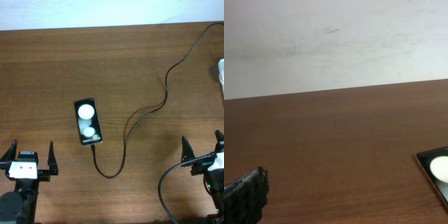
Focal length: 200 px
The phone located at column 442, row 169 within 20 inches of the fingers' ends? yes
